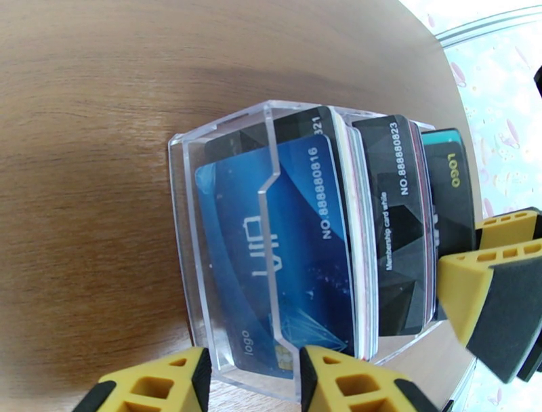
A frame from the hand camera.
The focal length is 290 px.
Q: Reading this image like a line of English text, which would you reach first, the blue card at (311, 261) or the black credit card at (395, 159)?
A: The blue card
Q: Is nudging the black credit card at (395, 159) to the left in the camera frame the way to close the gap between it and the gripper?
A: Yes
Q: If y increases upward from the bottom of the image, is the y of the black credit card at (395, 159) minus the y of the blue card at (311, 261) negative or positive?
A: Positive
